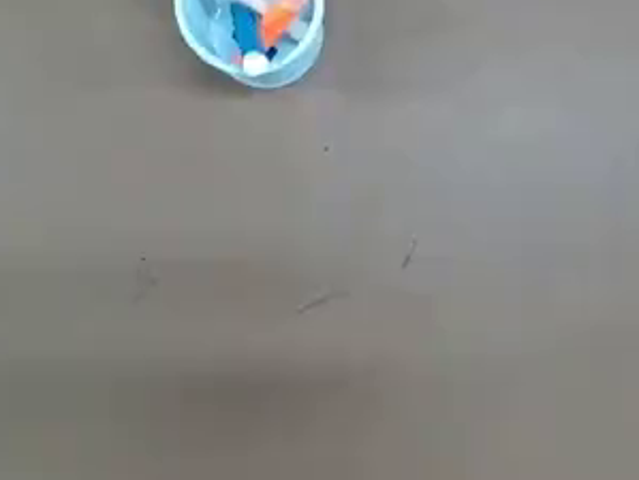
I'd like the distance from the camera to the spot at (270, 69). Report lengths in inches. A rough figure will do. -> 20 inches
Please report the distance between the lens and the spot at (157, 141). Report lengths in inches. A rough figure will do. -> 24 inches
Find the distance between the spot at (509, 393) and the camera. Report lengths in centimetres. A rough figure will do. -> 61 centimetres
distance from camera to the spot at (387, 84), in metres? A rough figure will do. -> 0.60 metres
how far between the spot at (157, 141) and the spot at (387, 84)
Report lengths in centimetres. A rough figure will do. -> 17 centimetres
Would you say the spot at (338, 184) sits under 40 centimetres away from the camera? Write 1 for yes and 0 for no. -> 0
